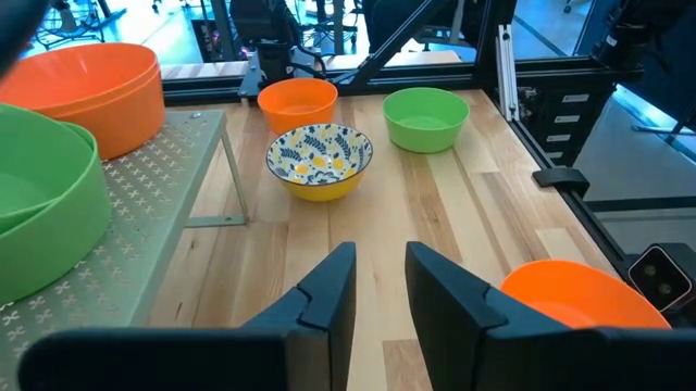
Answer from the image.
**Question:** In a left-to-right mirrored copy of this picture, which half holds the part of the orange bowl at (x=563, y=288): right or left?
**Answer:** left

**Question:** If the robot shifts sideways to the camera's left, does it go toward or away from the orange bowl at (x=563, y=288)?
**Answer:** away from

